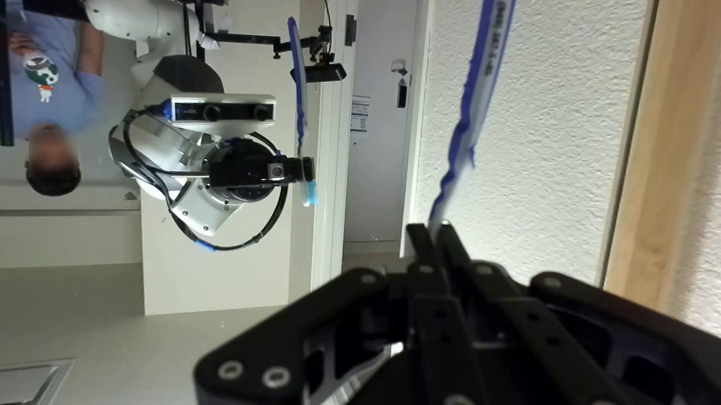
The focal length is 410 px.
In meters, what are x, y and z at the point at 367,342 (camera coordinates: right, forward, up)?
(0.002, 0.121, -0.041)

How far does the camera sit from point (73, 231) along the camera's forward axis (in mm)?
2433

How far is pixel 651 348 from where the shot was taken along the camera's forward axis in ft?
0.323

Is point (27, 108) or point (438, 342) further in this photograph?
point (27, 108)

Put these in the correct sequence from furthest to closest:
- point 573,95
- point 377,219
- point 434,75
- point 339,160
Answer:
point 377,219
point 339,160
point 434,75
point 573,95

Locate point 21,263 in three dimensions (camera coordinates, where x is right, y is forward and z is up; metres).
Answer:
(-1.998, 2.437, -0.349)

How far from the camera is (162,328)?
2.119m

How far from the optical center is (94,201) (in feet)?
7.905

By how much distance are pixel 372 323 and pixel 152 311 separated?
8.165 feet

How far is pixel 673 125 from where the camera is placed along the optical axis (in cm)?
41.1

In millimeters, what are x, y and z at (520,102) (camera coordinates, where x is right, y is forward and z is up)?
(238, 615, 152)

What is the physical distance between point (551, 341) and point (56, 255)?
9.926 feet

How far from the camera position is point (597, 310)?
0.108m

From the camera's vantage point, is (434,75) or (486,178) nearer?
(486,178)

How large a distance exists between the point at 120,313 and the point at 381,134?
206.7 cm

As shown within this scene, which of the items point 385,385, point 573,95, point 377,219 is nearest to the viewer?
point 385,385

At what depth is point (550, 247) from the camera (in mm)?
567

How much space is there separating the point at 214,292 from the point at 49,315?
804 millimetres

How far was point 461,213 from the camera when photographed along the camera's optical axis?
747mm

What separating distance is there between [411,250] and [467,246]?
61.0 cm

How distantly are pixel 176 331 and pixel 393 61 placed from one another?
2281mm

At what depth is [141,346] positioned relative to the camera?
78.19 inches

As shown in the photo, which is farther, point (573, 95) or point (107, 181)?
point (107, 181)
